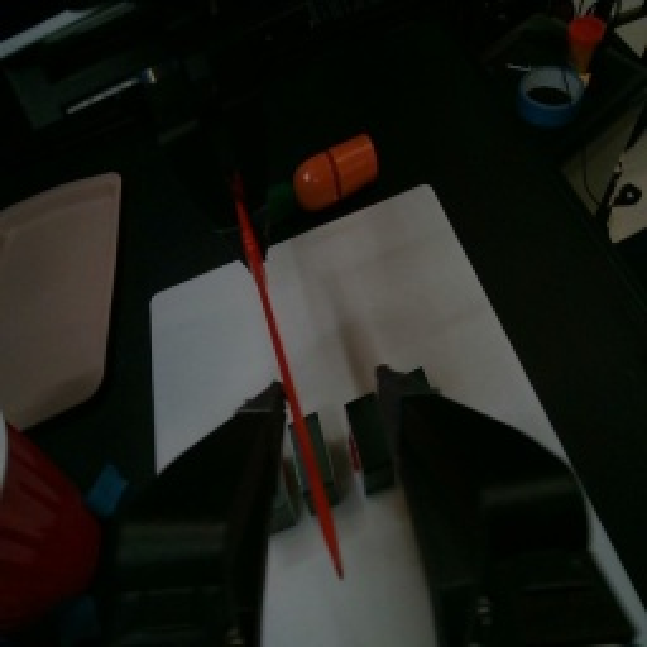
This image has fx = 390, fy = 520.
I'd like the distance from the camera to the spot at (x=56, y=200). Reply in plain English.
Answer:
The estimated depth of the spot at (x=56, y=200) from the camera is 50.8 cm.
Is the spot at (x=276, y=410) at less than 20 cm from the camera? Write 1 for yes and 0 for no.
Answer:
1
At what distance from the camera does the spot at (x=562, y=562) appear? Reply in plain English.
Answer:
Along the camera's viewing axis, the spot at (x=562, y=562) is 7.1 cm out.
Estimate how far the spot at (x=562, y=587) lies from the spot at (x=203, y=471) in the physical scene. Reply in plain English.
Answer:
The distance separating the spot at (x=203, y=471) and the spot at (x=562, y=587) is roughly 7.0 cm.
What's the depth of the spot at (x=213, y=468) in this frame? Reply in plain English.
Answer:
The spot at (x=213, y=468) has a depth from the camera of 8.4 cm.
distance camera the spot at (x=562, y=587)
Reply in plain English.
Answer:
The z-distance from the camera to the spot at (x=562, y=587) is 6.8 cm.
